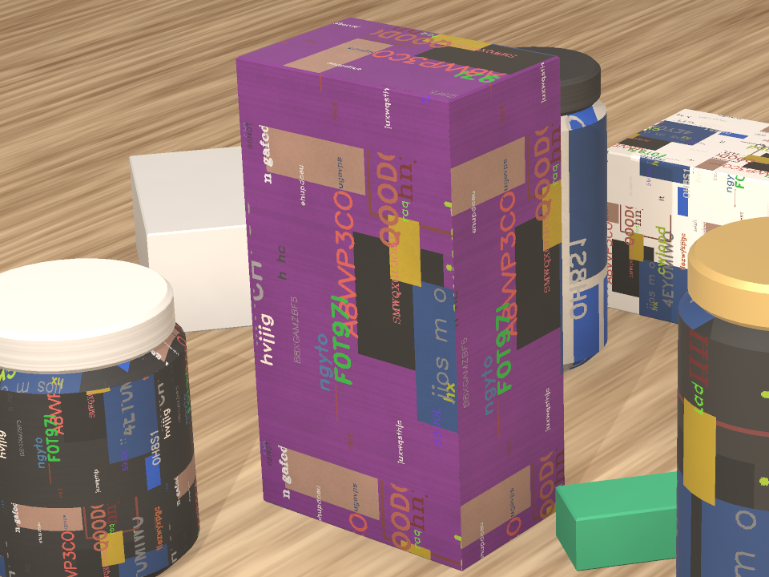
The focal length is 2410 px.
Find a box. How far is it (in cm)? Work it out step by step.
Location: (406, 283)
Edges: (397, 27), (403, 550)
Span in pixels = √((403 − 397)² + (550 − 27)²) = 523 px
Physical span ≈ 18.9 cm
Distance from the camera = focal length × physical span ÷ span in pixels = 2410 × 18.9 ÷ 523 = 87.1 cm
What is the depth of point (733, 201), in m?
1.021
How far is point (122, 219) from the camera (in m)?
1.214
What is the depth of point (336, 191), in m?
0.838
